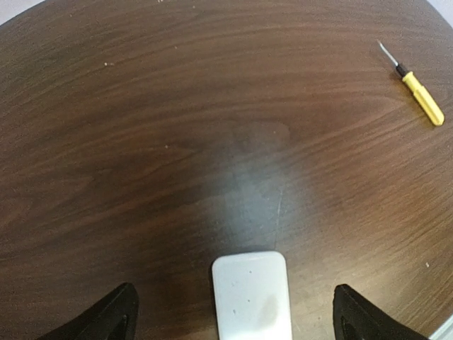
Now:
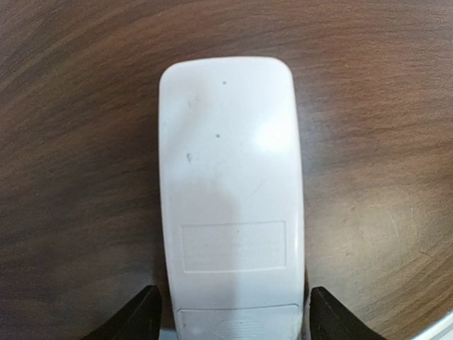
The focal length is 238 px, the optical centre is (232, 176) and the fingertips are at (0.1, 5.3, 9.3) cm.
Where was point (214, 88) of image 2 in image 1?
[245, 275]
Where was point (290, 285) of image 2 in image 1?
out of view
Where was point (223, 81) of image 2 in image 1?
[249, 271]
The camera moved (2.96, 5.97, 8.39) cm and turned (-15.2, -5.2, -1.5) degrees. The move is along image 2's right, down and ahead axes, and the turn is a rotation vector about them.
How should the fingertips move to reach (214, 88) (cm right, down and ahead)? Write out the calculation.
In image 1: (245, 275)
Lens distortion: too large to triangulate
Estimated depth ≈ 8.6 cm
Right of the camera = (x - centre x) · depth / focal length = (214 - 232) · 8.6 / 238 = -0.7 cm
Down from the camera = (y - centre y) · depth / focal length = (88 - 176) · 8.6 / 238 = -3.2 cm
Offset = (right, down, depth) - fingertips = (-0.7, -3.2, 8.6) - (0.1, 5.3, 9.3) = (-0.8, -8.5, -0.7) cm
Would closing now pinch that exact spot? no
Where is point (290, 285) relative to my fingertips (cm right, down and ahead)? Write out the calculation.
In image 1: out of view, so can't triangulate
Estimated depth ≈ 8.2 cm
Right of the camera ≈ 2.2 cm
Down from the camera ≈ 4.1 cm
Offset = (right, down, depth) - fingertips = (2.2, 4.1, 8.2) - (0.1, 5.3, 9.3) = (2.1, -1.2, -1.1) cm
Would closing now pinch that exact spot? maybe
